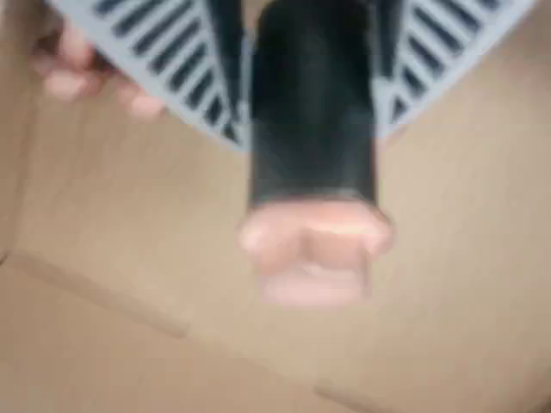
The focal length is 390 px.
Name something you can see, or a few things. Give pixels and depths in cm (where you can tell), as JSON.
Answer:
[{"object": "black sleeve", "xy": [312, 113], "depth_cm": 10.1}, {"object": "pink bolt", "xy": [314, 249]}]

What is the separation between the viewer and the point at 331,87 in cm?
10.4
